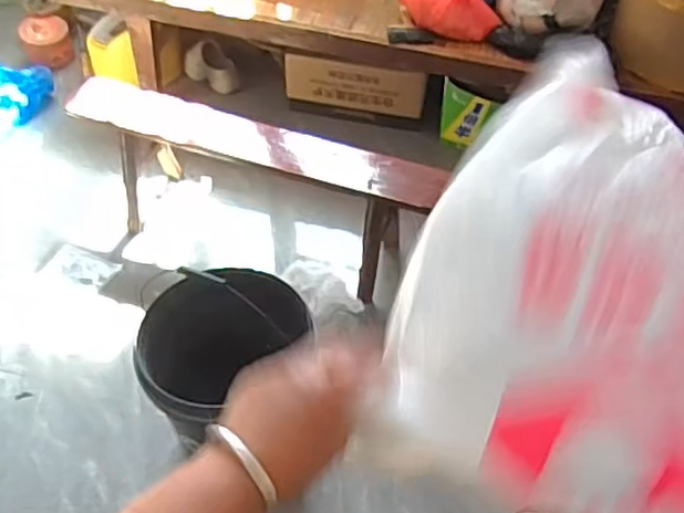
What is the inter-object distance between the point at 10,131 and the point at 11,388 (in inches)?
35.47

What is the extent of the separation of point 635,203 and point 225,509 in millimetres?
269

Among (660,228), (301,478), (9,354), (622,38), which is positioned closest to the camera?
(660,228)

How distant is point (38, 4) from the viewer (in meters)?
2.470

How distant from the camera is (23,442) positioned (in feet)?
5.002

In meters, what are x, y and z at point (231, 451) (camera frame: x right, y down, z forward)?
(-0.063, 0.112, 0.391)

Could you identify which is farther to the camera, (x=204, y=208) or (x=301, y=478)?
(x=204, y=208)

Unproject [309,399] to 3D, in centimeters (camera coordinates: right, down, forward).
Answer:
(-1.9, 8.7, 41.4)

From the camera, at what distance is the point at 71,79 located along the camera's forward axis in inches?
94.58

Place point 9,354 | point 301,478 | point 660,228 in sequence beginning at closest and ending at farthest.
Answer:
point 660,228 → point 301,478 → point 9,354

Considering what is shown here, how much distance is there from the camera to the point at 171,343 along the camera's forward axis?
1302 millimetres

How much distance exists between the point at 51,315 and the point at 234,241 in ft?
1.896

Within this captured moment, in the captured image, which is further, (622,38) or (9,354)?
(622,38)

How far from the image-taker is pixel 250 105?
7.703ft

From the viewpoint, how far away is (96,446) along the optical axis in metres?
1.520

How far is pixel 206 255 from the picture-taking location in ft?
6.874

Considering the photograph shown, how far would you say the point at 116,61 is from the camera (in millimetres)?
2246

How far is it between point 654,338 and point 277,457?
8.60 inches

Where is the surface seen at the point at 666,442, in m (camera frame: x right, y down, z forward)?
(0.159, 0.091, 0.322)

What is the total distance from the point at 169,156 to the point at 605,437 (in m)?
1.745

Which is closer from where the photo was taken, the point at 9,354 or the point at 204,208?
the point at 9,354

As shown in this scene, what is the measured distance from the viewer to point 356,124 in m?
2.217

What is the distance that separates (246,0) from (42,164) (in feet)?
2.471
